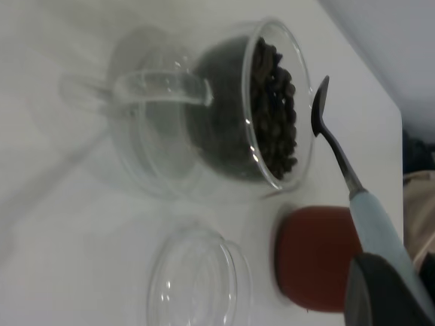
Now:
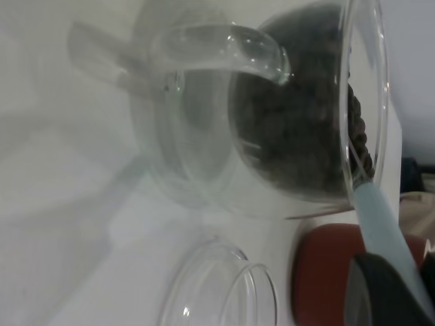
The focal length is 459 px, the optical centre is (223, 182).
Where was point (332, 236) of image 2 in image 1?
[306, 216]
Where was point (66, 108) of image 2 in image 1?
[57, 135]
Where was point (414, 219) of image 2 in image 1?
[422, 198]
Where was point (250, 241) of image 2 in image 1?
[228, 224]
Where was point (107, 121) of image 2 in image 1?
[89, 141]
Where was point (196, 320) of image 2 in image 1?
[180, 287]
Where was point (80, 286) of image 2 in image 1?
[79, 261]
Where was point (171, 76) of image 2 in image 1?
[139, 100]
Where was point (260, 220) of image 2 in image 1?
[235, 207]
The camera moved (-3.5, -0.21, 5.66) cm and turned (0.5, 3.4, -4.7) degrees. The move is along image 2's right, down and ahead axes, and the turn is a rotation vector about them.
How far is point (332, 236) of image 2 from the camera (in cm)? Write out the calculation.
Match in image 1: (306, 216)
Lens distortion: small
Without the rotation = (306, 216) rotated by (-0.5, -3.4, 4.7) degrees = (275, 225)
Shift in x = 275 - 332 = -57 px
Pixels from centre = 275 - 223 = 52 px
Depth = (focal length · move right - pixels from centre · move ahead) / shift = (459 · (-3.5) - 52 · 5.66) / (-57) = (-1606.5 - 294.32) / (-57) = -1900.82 / (-57) = 33.3 cm
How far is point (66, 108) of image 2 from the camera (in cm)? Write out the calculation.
Match in image 1: (57, 135)
Lens distortion: small
Without the rotation = (57, 135) rotated by (-0.5, -3.4, 4.7) degrees = (30, 123)
Shift in x = 30 - 66 = -36 px
Pixels from centre = 30 - 223 = -193 px
Depth = (focal length · move right - pixels from centre · move ahead) / shift = (459 · (-3.5) - (-193) · 5.66) / (-36) = (-1606.5 - (-1092.38)) / (-36) = -514.12 / (-36) = 14.3 cm
